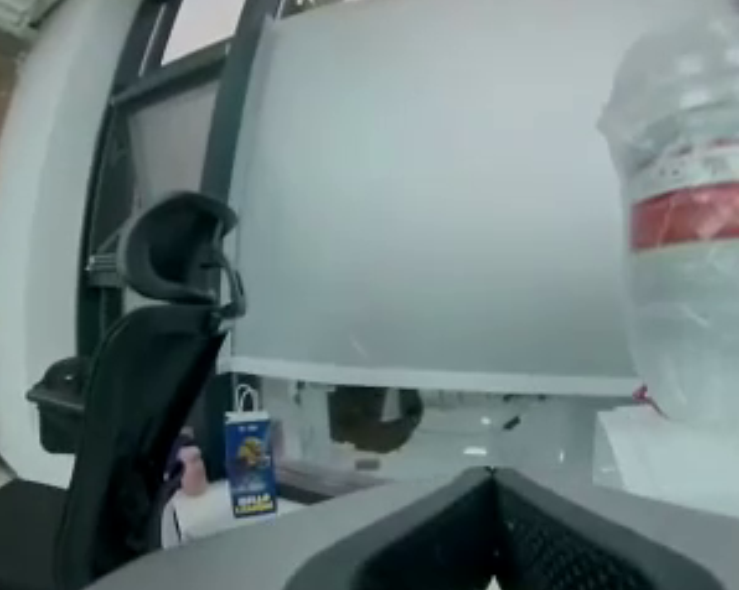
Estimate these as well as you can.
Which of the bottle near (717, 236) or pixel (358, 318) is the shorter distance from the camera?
It looks like the bottle near (717, 236) is nearer.
